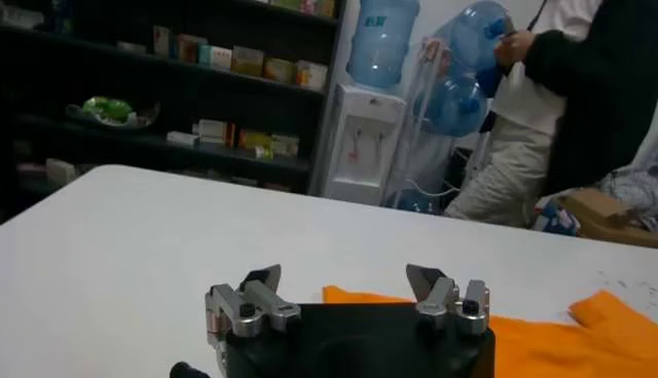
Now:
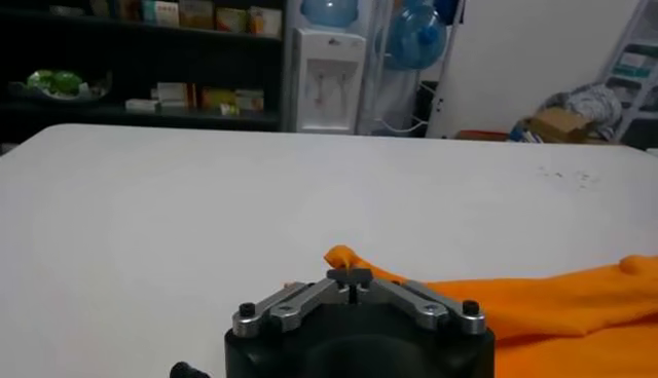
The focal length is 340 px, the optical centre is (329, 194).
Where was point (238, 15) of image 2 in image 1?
[285, 67]
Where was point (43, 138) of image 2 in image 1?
[88, 177]
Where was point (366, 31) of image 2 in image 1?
[406, 94]
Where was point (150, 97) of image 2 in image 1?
[191, 131]
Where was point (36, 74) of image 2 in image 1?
[92, 100]
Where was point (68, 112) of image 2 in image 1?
[112, 137]
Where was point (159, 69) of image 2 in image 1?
[204, 107]
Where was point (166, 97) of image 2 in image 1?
[205, 133]
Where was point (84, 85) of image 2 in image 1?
[133, 114]
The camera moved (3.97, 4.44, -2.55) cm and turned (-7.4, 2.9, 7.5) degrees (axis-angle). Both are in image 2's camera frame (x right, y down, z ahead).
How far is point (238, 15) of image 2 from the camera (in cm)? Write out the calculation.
Same point in image 1: (285, 67)
Lens distortion: small
Corrected for the turn = (285, 67) rotated by (7.4, -2.9, -7.5) degrees = (244, 21)
Parallax in x = 244 - 238 = 6 px, too small to triangulate
Depth: about 156.8 cm
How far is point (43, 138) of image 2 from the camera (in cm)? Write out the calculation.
Same point in image 1: (88, 177)
Lens distortion: small
Corrected for the turn = (88, 177) rotated by (7.4, -2.9, -7.5) degrees = (56, 166)
Parallax in y = 166 - 138 = 28 px
Pixels from centre = 166 - 194 = -28 px
Depth = (focal length * move down - pixels from centre * move ahead) / parallax = (340 * 4.44 - (-28) * (-2.55)) / 28 = (1509.6 - 71.4) / 28 = 1438.2 / 28 = 51.4 cm
